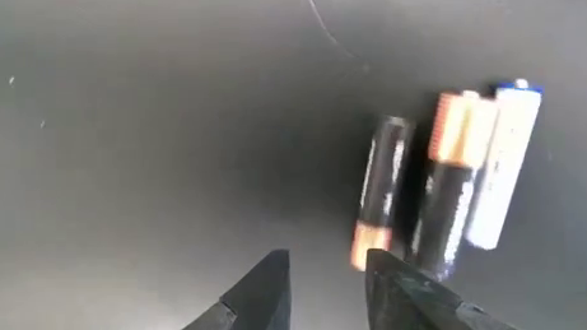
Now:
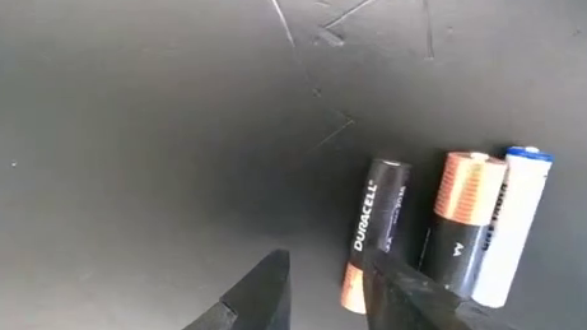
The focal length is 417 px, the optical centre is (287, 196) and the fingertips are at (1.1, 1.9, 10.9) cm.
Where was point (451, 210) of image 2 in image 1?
[444, 155]
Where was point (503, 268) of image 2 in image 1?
[495, 210]
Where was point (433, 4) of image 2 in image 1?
out of view
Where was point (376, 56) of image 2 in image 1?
out of view
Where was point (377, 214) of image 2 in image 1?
[382, 174]
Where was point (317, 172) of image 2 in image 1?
[327, 125]
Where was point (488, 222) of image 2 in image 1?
[480, 164]
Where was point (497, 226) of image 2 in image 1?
[489, 167]
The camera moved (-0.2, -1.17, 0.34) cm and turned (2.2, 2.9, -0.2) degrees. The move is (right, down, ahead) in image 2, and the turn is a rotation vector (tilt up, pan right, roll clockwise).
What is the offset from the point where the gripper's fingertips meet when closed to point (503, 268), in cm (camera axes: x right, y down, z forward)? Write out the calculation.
Match in image 1: (495, 210)
Lens distortion: small
Without the rotation = (495, 210) rotated by (-2.2, -2.9, 0.2) degrees = (470, 226)
Shift in y = 226 - 268 = -42 px
Pixels from centre = 226 - 196 = 30 px
Depth = (focal length · move down - pixels from centre · move ahead) / shift = (417 · (-1.17) - 30 · 0.34) / (-42) = (-487.89 - 10.2) / (-42) = -498.09 / (-42) = 11.9 cm
Right of the camera = (x - centre x) · depth / focal length = (503 - 287) · 11.9 / 417 = 6.2 cm
Down from the camera = (y - centre y) · depth / focal length = (268 - 196) · 11.9 / 417 = 2.1 cm
Offset = (right, down, depth) - fingertips = (6.2, 2.1, 11.9) - (1.1, 1.9, 10.9) = (5.1, 0.2, 1.0) cm
Between the fingers? no
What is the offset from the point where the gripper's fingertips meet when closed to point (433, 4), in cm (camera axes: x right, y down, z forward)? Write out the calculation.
Match in image 1: out of view, so can't triangulate
Estimated depth ≈ 10.9 cm
Right of the camera = (x - centre x) · depth / focal length = (433 - 287) · 10.9 / 417 = 3.8 cm
Down from the camera = (y - centre y) · depth / focal length = (4 - 196) · 10.9 / 417 = -5.0 cm
Offset = (right, down, depth) - fingertips = (3.8, -5.0, 10.9) - (1.1, 1.9, 10.9) = (2.7, -6.9, 0.0) cm
Between the fingers? no
